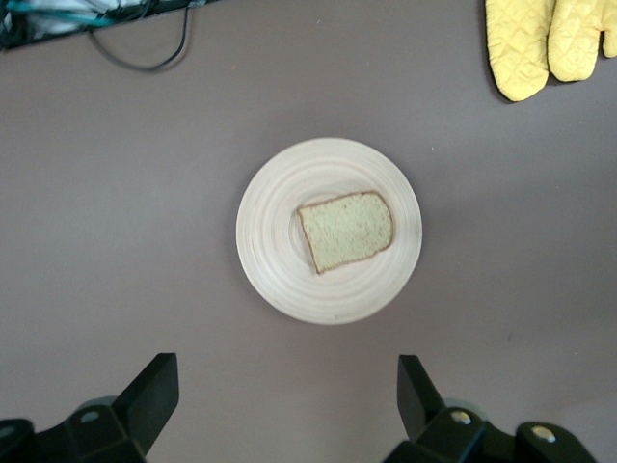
Input: Based on real dimensions, which is larger, the slice or the plate @ x=320, y=169?
a. the slice
b. the plate
Output: b.
Input: In camera-relative terms, what left/right, up/down and forward/back movement carries the slice @ x=348, y=229 to the position of the plate @ x=320, y=169?
a. 0.046 m to the right; 0.100 m up; 0.004 m forward
b. 0.046 m to the left; 0.100 m up; 0.004 m forward
c. 0.046 m to the right; 0.100 m down; 0.004 m forward
d. 0.046 m to the left; 0.100 m down; 0.004 m forward
Output: b.
